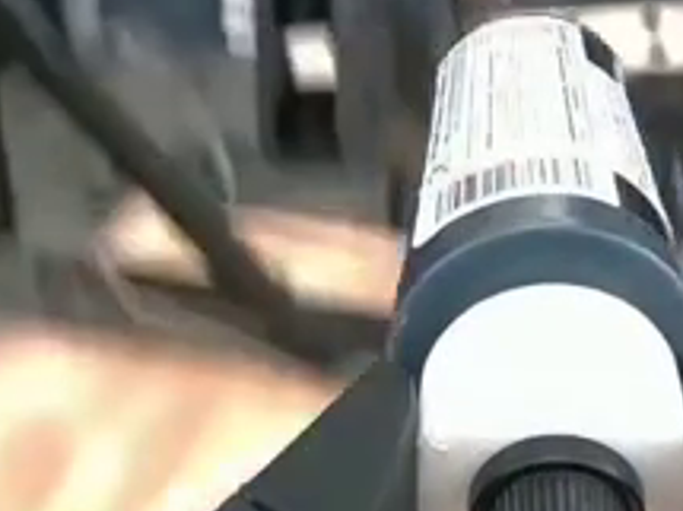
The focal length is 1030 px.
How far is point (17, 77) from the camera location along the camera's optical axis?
2.046 feet

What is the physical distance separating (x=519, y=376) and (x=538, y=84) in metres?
0.059

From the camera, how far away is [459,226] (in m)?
0.108

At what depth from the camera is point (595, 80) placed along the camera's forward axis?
14.2 cm

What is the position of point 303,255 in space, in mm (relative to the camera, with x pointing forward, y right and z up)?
(767, -25, 0)

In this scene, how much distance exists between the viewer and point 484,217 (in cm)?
10.6

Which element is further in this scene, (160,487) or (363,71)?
(160,487)

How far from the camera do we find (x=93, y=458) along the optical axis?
584mm

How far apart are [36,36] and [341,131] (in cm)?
39.9

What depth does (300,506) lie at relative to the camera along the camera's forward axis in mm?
73

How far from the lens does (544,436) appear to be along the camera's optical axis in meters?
0.089

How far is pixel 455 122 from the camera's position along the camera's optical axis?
138 mm

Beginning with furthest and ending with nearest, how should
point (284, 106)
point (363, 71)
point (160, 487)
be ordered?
point (160, 487) > point (284, 106) > point (363, 71)

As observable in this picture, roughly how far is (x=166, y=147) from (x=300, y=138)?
369 millimetres

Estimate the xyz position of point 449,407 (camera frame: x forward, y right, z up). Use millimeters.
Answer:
(93, 10, -14)

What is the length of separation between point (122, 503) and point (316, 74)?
0.353 m

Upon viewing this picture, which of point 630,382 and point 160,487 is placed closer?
point 630,382

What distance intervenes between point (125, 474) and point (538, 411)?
0.511 meters

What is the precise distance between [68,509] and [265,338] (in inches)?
6.37

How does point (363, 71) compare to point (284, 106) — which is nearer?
point (363, 71)

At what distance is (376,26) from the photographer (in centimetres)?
23.9

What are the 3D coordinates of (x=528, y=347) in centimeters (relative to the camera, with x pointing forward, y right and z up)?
(9.3, 1.7, -0.8)

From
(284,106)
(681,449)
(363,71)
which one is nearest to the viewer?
(681,449)
